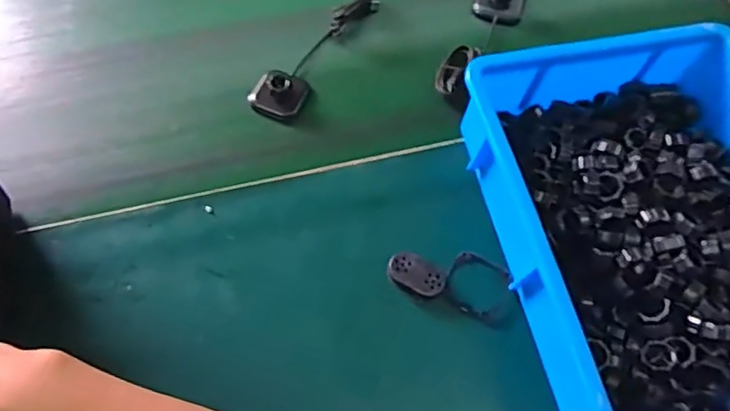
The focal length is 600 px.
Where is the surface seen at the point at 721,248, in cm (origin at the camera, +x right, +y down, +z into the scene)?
(31.0, 3.8, 57.3)

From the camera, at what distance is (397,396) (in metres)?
0.562

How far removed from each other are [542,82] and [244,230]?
1.120 ft

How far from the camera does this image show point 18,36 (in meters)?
0.706

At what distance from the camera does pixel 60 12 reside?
28.46 inches

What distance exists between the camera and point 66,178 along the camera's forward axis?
0.603 metres

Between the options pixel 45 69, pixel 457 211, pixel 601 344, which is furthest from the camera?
pixel 45 69

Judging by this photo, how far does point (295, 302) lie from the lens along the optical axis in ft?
1.867

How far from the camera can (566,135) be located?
2.105ft

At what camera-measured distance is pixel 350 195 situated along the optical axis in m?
0.604

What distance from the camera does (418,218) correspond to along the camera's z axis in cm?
60.4

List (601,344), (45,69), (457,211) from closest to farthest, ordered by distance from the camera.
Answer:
1. (601,344)
2. (457,211)
3. (45,69)

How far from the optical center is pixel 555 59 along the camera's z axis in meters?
0.621

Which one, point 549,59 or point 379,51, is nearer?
point 549,59

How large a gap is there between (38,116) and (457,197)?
493 mm

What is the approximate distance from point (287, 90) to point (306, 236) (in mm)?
178

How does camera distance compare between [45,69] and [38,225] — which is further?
[45,69]

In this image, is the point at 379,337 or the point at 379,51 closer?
the point at 379,337

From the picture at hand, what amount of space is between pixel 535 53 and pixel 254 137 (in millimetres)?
296

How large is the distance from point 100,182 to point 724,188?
0.616 metres

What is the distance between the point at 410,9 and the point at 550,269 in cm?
39.4

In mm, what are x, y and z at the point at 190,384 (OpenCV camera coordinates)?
(-163, 167, 535)

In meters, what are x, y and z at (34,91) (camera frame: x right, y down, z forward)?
(-0.406, -0.140, 0.685)
